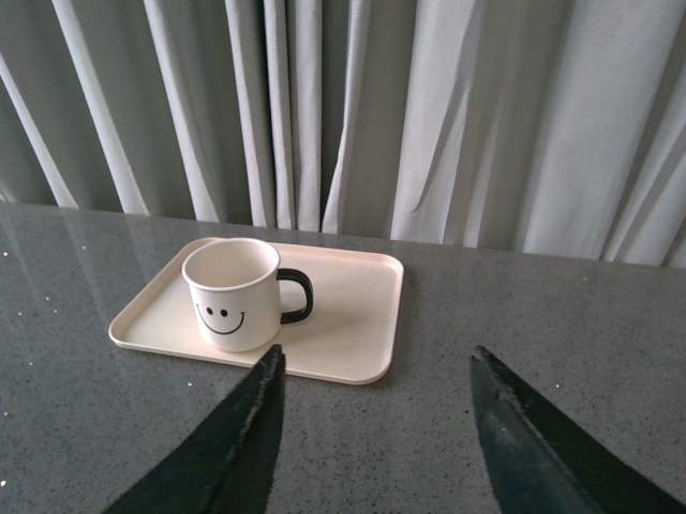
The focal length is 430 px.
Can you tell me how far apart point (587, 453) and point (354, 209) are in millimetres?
576

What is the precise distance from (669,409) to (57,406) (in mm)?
551

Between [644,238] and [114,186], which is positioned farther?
[114,186]

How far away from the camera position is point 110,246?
632mm

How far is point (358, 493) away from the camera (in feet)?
1.033

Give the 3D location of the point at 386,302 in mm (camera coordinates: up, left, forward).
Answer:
(-48, -51, 510)

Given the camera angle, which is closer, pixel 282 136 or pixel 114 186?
pixel 282 136

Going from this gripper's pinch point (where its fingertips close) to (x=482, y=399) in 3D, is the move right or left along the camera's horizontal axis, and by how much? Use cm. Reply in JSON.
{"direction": "right", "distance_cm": 2.1}

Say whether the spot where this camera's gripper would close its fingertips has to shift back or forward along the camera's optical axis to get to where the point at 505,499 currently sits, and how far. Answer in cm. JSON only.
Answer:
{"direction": "back", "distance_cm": 2.2}

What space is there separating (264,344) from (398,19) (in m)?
0.389

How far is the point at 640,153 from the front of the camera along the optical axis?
19.10 inches

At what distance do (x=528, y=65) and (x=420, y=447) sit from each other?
1.388ft

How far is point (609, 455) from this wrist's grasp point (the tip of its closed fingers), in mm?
49

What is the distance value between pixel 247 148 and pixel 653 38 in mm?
477

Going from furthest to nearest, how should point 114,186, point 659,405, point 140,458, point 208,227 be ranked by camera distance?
point 114,186 → point 208,227 → point 659,405 → point 140,458

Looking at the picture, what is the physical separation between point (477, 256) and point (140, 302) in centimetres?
44.2

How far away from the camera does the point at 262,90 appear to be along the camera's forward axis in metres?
0.557

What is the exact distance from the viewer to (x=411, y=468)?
33.1 centimetres

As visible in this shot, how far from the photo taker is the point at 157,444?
352 millimetres

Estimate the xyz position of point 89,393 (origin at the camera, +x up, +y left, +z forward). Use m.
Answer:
(-0.124, 0.239, 0.399)

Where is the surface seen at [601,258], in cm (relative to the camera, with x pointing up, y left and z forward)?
(0.4, -35.5, 58.2)

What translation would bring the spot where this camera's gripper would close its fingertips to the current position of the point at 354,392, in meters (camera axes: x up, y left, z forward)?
(-0.099, -0.002, 0.295)

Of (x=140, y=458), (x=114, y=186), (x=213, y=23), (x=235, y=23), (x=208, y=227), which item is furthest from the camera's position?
(x=114, y=186)

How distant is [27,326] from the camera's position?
481mm

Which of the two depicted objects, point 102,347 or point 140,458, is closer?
point 140,458

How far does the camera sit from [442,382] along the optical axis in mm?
403

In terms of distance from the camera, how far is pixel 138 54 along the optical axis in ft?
1.930
